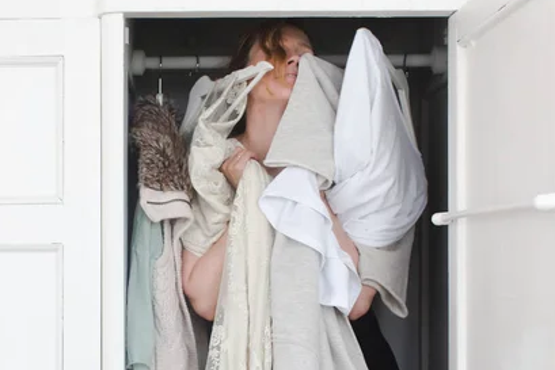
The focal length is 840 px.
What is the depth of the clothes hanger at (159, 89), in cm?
190.4
